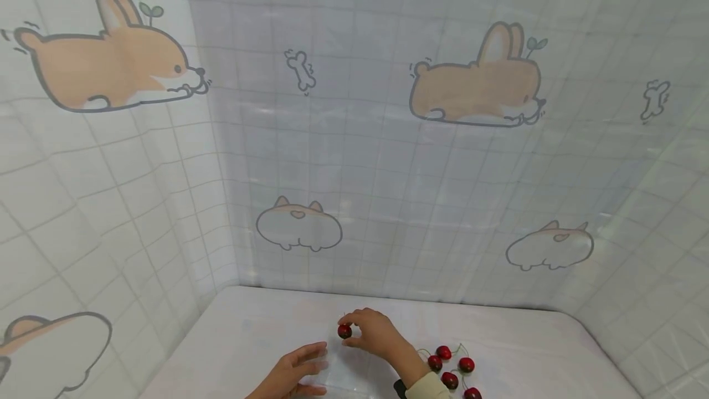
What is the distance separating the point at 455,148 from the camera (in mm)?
495

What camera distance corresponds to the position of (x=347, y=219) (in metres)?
0.603

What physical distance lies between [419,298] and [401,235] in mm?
262

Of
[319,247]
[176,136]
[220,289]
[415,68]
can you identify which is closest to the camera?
[415,68]

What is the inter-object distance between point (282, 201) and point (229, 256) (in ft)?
0.889

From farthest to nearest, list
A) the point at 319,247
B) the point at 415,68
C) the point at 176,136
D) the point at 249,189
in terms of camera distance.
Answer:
the point at 319,247 → the point at 249,189 → the point at 176,136 → the point at 415,68

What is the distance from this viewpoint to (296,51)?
43.3cm

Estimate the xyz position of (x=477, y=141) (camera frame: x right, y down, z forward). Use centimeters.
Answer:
(21.4, -12.2, 48.5)

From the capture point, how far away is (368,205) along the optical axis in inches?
22.92

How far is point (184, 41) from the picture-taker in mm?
449

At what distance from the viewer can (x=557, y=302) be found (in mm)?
710

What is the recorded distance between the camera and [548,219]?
1.861 feet

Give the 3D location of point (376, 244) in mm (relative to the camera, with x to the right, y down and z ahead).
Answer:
(31, 124, 640)

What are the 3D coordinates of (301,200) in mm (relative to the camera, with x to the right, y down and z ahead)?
(-140, 1, 577)

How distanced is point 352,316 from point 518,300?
1.609 feet

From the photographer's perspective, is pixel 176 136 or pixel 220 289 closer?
pixel 176 136

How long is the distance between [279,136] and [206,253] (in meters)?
0.399

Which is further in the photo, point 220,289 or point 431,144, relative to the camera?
point 220,289

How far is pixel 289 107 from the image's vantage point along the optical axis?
0.479 metres

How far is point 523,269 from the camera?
65.5cm

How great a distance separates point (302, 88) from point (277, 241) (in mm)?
397

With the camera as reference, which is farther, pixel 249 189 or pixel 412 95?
pixel 249 189

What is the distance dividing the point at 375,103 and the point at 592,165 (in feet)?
1.466
